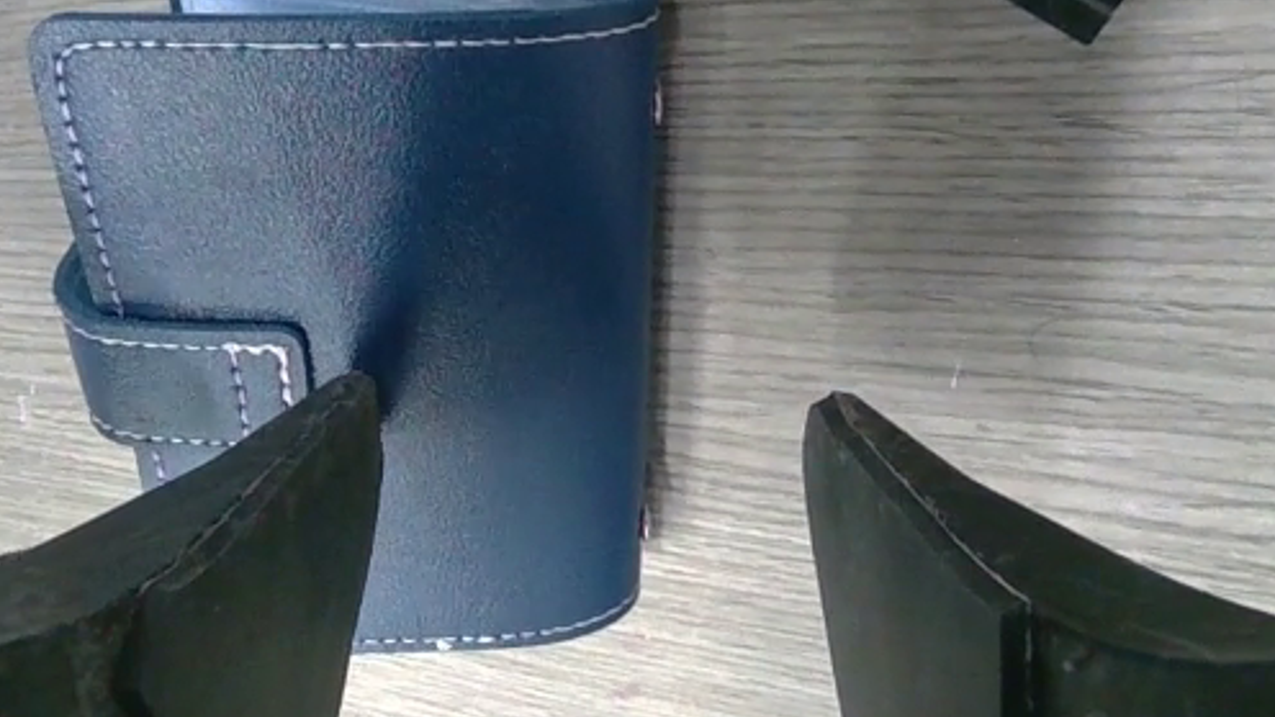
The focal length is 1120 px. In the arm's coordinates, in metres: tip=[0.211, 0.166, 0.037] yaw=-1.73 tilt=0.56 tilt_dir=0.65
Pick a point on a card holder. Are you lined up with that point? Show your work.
Card holder: pixel (353, 147)
Where the gripper would land: (621, 367)
Error right in the picture ≈ -0.028 m
Error up in the picture ≈ 0.035 m
Picture right, in the arm's axes = (cos(yaw), sin(yaw)) = (cos(-1.73), sin(-1.73)) = (-0.159, -0.987)
Picture up, in the arm's axes = (-sin(yaw), cos(yaw)) = (0.987, -0.159)
Move = error right × picture right + error up × picture up = -0.028 × (-0.159, -0.987) + 0.035 × (0.987, -0.159) = (0.039, 0.022) m
Target = tip + move = (0.211, 0.166) + (0.039, 0.022) = (0.250, 0.188) m
Length of the move = √(0.039² + 0.022²) = 0.045 m
Lined up (within 0.02 m)? 0.045 ≥ 0.02, so no
